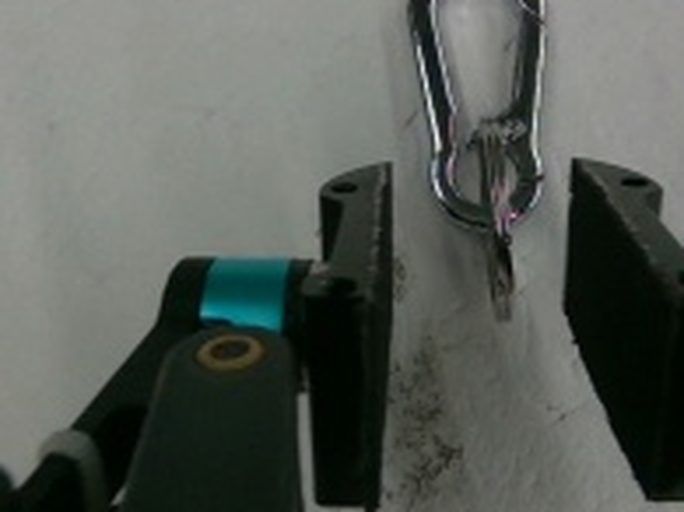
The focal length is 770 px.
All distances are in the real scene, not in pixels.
point (654, 145) to point (566, 373) straight line - 1.6 in
camera range to the silver carabiner clip - 5.0 in
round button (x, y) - not in this picture
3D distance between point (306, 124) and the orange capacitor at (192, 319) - no orange capacitor visible
